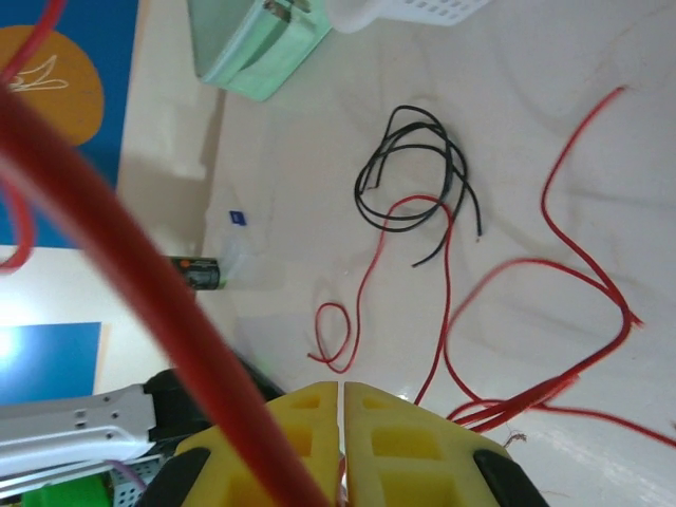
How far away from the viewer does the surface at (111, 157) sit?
From the viewpoint of this photo, the surface at (111, 157) is 25.4 inches away.
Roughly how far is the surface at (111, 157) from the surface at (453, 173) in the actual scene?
A straight line from the surface at (111, 157) to the surface at (453, 173) would be 21.8 inches long.
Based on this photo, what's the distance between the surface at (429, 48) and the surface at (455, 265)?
The surface at (429, 48) and the surface at (455, 265) sit about 7.5 inches from each other.
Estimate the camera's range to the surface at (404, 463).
The surface at (404, 463) is at a depth of 2.4 inches.
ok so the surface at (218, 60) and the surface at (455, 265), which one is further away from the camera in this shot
Comparing how far the surface at (218, 60) and the surface at (455, 265) are from the camera, the farther is the surface at (218, 60).
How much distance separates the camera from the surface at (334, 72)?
The surface at (334, 72) lies at roughly 17.9 inches from the camera.
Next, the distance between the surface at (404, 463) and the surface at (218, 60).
The real-world distance between the surface at (404, 463) and the surface at (218, 60) is approximately 19.8 inches.
